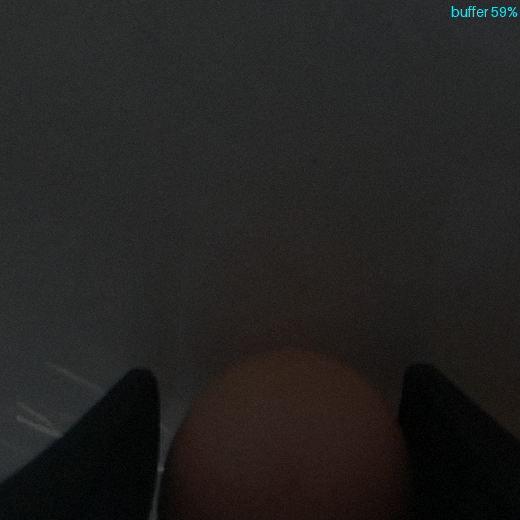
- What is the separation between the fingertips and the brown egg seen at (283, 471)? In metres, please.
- 0.026m
